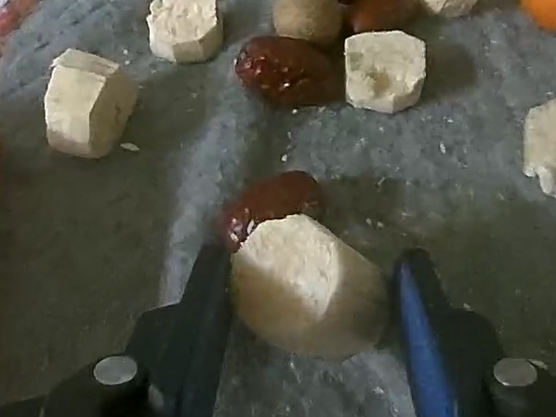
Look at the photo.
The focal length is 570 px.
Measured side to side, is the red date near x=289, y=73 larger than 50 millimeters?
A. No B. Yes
A
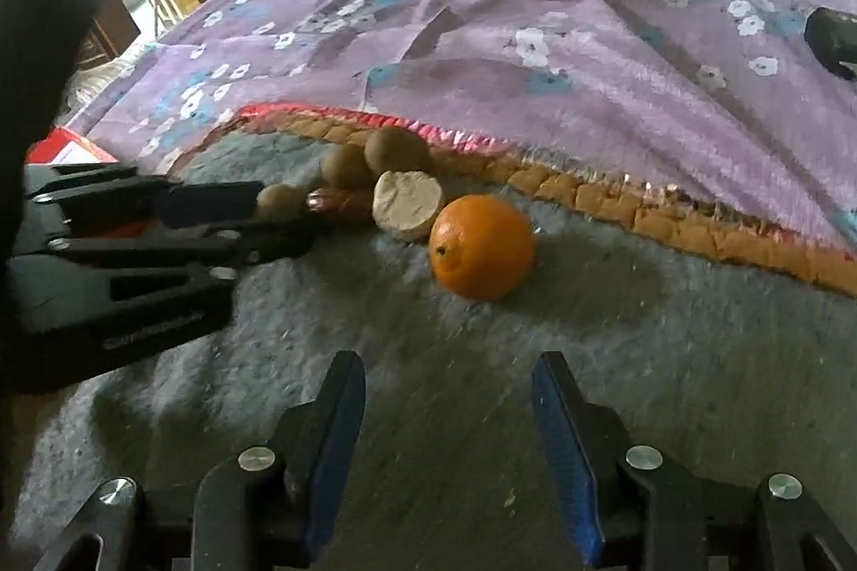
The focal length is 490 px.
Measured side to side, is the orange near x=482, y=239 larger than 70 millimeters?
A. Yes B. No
B
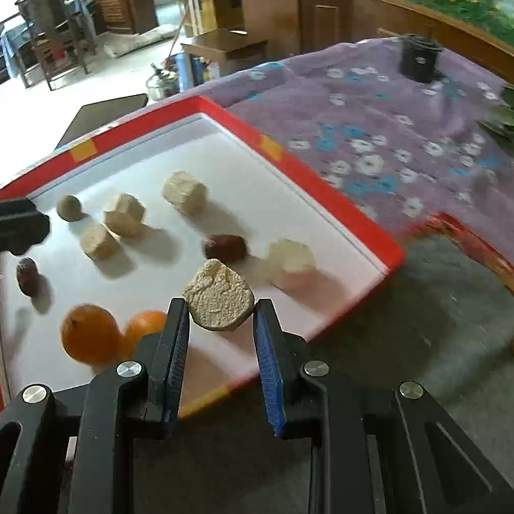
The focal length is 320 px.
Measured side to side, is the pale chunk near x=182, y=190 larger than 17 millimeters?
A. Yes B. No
A
